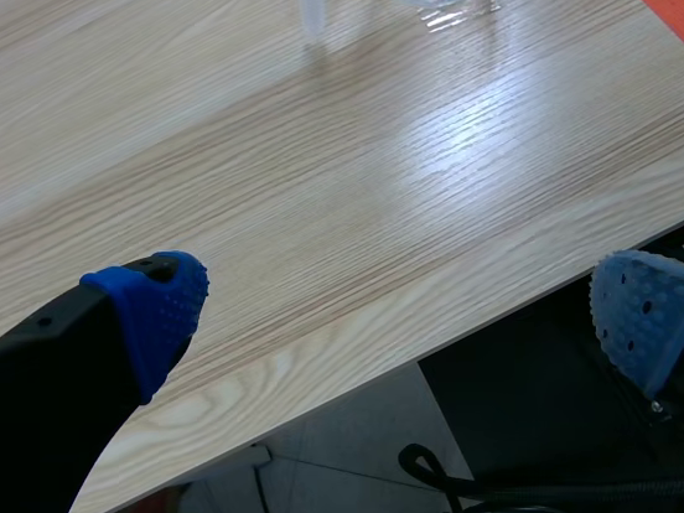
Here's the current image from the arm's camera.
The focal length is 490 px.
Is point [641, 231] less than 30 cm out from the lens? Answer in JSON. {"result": true}
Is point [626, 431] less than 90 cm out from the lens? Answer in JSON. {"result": true}
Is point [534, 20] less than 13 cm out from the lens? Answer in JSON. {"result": false}
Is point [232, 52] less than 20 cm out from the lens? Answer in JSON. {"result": false}
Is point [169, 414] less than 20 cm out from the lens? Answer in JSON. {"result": false}
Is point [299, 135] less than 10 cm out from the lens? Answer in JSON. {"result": false}
